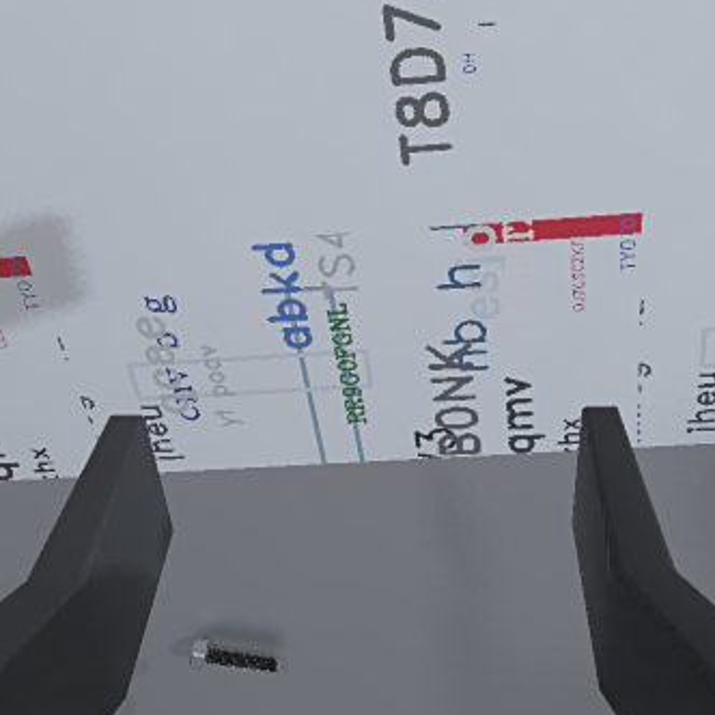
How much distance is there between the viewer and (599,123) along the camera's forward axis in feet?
0.675

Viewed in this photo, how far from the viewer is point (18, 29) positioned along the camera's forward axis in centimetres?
20.5

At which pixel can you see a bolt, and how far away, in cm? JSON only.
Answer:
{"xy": [231, 657], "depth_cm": 32.9}

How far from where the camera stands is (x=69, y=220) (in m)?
0.234

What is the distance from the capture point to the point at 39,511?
0.300 m

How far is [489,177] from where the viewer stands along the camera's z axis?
21.7 centimetres

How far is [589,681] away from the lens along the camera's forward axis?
332 millimetres

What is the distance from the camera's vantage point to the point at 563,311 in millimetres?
238

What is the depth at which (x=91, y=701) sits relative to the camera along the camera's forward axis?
4.38 inches
